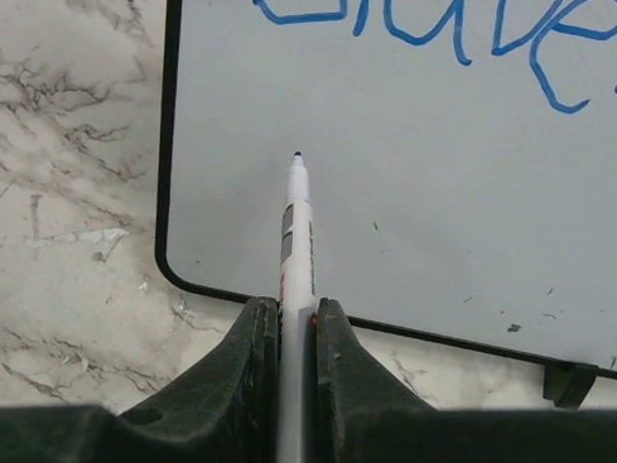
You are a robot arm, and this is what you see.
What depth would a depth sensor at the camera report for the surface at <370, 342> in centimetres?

30.1 centimeters.

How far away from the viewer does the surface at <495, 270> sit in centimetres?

25.5 centimeters.

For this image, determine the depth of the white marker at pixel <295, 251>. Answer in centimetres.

15.9 centimeters.

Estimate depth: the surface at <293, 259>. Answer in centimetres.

15.7 centimeters.

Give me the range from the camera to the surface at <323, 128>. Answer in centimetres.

22.5 centimeters.

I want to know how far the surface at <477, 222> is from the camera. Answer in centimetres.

24.2 centimeters.

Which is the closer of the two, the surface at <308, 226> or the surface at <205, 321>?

The surface at <308, 226>.

